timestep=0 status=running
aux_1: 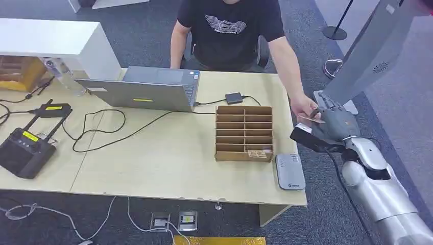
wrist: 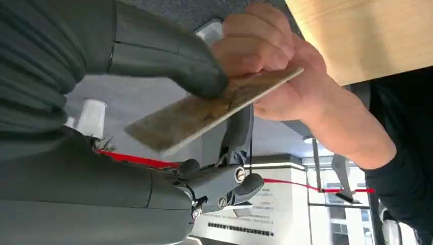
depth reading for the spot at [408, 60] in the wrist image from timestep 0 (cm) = 35
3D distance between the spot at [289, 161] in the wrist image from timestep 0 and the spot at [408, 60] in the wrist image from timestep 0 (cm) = 469
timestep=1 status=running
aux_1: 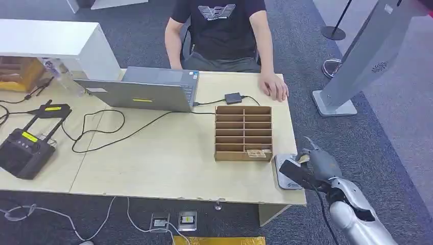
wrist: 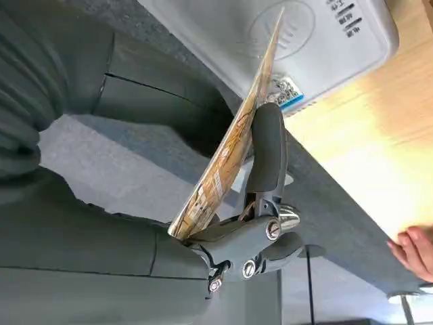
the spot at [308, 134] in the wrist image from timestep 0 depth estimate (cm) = 337
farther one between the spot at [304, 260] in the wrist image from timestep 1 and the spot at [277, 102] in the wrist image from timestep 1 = spot at [304, 260] in the wrist image from timestep 1
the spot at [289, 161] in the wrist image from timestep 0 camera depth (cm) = 478
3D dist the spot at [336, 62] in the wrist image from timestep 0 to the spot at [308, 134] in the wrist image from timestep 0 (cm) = 324
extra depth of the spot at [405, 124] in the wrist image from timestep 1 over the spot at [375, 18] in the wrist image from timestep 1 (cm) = 8
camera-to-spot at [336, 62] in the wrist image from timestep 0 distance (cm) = 37
